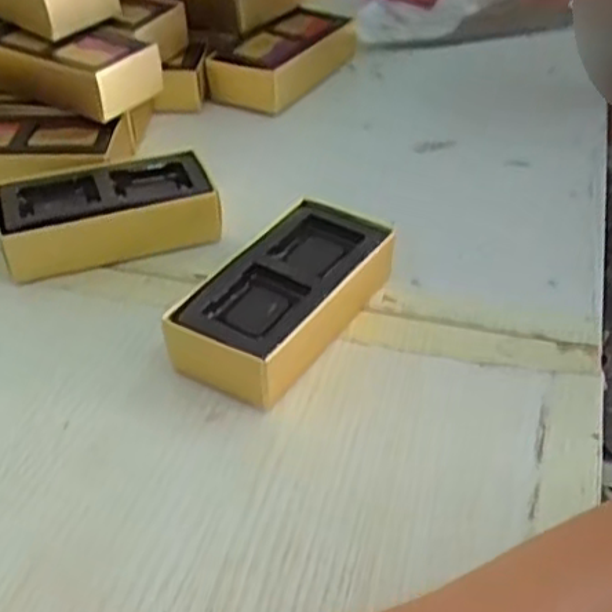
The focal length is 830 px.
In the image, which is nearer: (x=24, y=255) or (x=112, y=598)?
(x=112, y=598)

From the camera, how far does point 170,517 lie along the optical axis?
12.66 inches

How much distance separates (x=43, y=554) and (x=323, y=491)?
11.1 cm

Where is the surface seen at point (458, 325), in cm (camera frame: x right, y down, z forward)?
(7.4, 1.0, 40.5)

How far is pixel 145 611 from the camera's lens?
0.969 feet

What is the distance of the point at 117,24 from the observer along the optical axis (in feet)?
1.80

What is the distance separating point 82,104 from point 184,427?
0.24 meters

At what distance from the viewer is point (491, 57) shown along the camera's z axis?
2.206 ft

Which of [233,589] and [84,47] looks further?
[84,47]

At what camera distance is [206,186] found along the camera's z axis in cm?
44.8

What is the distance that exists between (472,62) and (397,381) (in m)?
0.39

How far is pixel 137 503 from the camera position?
12.91 inches

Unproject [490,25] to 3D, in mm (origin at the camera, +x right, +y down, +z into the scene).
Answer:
(142, -217, 659)

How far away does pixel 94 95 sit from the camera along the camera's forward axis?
0.50 metres

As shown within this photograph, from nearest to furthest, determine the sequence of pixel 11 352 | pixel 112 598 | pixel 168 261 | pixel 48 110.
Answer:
pixel 112 598
pixel 11 352
pixel 168 261
pixel 48 110

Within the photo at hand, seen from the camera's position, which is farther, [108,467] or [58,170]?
[58,170]

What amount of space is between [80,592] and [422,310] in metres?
0.21

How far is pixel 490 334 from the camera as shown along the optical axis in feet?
1.31

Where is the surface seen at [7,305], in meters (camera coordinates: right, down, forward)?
(-0.152, 0.000, 0.422)

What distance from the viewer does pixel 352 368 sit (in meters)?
0.38

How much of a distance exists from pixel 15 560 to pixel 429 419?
0.18 meters

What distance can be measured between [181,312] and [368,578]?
0.14 meters

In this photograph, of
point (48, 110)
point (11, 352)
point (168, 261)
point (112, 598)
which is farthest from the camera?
point (48, 110)
